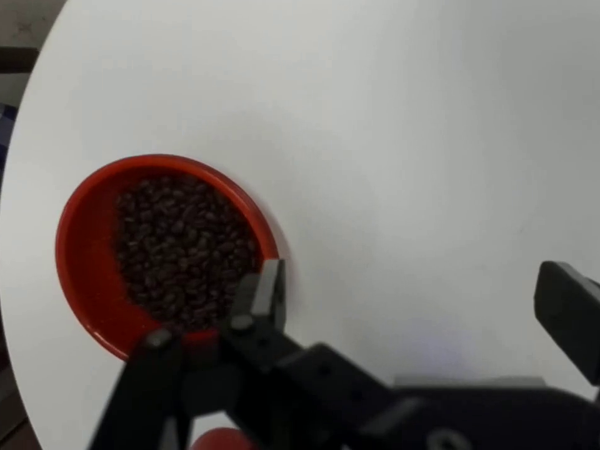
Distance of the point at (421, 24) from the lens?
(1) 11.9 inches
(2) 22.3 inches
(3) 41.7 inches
1
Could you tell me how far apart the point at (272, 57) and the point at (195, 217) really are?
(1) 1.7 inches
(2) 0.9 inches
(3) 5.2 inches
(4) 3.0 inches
3
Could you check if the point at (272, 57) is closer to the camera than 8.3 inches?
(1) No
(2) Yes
1
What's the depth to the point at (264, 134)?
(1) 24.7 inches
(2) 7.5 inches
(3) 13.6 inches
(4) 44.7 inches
3
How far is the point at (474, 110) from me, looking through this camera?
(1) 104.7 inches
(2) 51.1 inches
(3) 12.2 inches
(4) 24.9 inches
3
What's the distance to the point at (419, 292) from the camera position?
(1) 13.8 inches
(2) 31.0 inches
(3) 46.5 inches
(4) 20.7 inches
1
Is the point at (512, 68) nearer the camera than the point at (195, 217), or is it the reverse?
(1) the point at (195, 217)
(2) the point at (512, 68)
2
